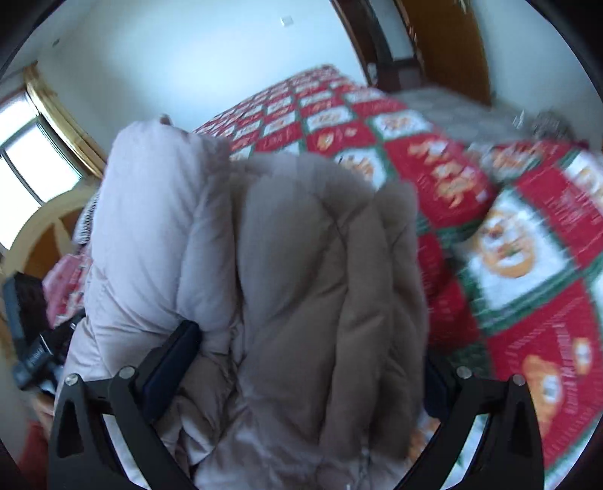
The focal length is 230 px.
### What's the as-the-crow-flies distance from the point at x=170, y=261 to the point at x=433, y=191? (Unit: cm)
Around 19.9 cm.

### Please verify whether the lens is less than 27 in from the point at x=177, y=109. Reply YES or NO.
NO.

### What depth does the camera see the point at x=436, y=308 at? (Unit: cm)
Around 11.5 cm.

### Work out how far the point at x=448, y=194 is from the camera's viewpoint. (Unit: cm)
Around 15.8 cm.

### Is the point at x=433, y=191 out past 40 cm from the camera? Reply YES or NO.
NO.

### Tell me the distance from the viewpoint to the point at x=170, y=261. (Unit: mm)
Around 90 mm.

